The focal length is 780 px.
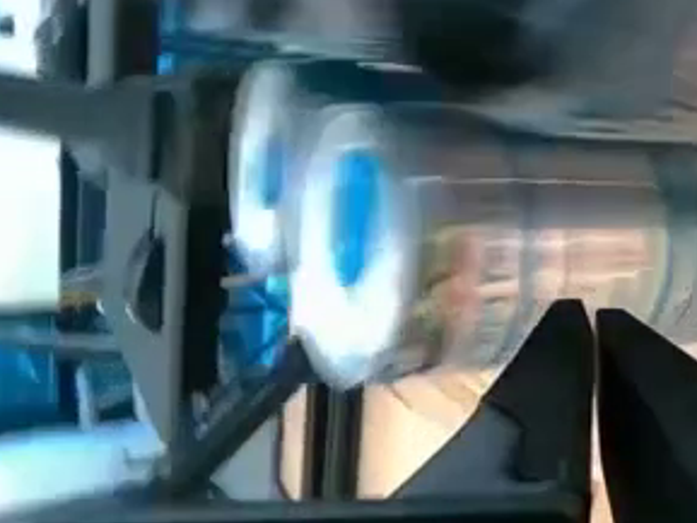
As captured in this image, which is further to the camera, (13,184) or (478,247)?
(13,184)

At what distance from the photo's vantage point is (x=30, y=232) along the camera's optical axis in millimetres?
3097

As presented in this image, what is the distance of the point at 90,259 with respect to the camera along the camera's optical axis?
10.442 ft

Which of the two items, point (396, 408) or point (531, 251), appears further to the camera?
point (396, 408)

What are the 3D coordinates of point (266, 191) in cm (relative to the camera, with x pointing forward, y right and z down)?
(19.1, -1.8, -1.7)

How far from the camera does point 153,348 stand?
3.604 ft

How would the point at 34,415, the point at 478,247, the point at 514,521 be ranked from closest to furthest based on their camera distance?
the point at 514,521, the point at 478,247, the point at 34,415

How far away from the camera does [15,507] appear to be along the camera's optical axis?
3.339 m

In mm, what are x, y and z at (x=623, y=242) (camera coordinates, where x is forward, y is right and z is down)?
(146, 53, -3)

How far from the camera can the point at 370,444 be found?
613 millimetres

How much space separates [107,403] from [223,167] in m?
2.974

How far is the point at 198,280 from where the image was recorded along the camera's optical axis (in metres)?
0.998

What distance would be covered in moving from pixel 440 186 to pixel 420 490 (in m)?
0.081

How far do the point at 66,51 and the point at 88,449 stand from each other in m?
2.678

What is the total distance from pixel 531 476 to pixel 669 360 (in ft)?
0.093

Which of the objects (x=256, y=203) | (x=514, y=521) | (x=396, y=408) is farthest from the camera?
(x=396, y=408)

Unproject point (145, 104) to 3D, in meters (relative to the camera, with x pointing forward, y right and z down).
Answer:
(0.528, -0.124, -0.100)

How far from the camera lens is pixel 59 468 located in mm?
3378

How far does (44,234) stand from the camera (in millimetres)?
3113

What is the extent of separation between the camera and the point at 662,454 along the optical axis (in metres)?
0.067

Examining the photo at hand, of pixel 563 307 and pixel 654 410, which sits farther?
pixel 563 307

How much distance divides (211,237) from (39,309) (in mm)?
2352

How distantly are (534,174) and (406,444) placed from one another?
0.439m
